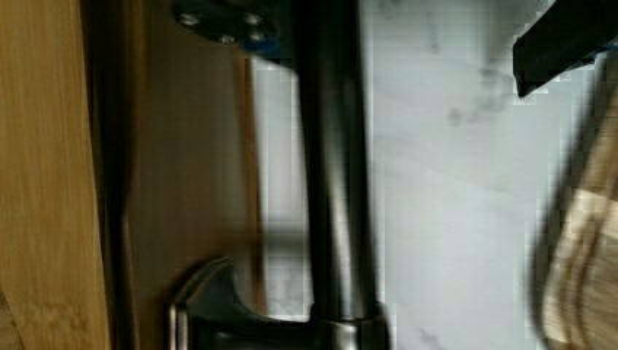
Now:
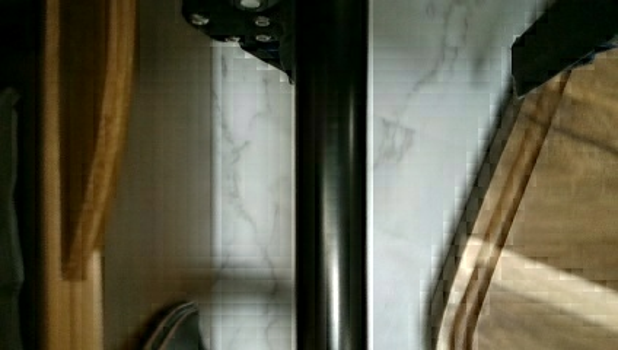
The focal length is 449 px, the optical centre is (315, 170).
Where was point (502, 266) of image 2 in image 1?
[614, 218]
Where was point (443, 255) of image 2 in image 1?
[549, 209]
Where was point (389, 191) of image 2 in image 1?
[490, 146]
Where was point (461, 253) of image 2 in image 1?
[566, 206]
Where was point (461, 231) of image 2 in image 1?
[566, 184]
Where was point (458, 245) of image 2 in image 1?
[563, 199]
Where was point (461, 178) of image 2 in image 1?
[566, 132]
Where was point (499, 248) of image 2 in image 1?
[610, 201]
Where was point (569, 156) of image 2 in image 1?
out of view
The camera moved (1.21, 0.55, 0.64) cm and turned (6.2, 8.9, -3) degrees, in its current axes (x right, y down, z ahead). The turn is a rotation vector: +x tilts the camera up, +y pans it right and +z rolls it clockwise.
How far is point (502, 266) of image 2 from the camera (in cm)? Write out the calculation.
Same point in image 1: (614, 218)
Lens distortion: small
Without the rotation = (614, 218) rotated by (-6.2, -8.9, 3) degrees = (523, 275)
Shift in x = 523 - 502 = 21 px
Pixels from centre = 523 - 315 = 208 px
Depth = (focal length × move right - pixels from centre × move ahead) / shift = (449 × 1.21 - 208 × 0.64) / 21 = (543.29 - 133.12) / 21 = 410.17 / 21 = 19.5 cm
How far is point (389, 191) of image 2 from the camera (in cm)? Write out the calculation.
Same point in image 1: (490, 146)
Lens distortion: small
Without the rotation = (490, 146) rotated by (-6.2, -8.9, 3) degrees = (413, 202)
Shift in x = 413 - 389 = 24 px
Pixels from centre = 413 - 315 = 98 px
Depth = (focal length × move right - pixels from centre × move ahead) / shift = (449 × 1.21 - 98 × 0.64) / 24 = (543.29 - 62.72) / 24 = 480.57 / 24 = 20.0 cm
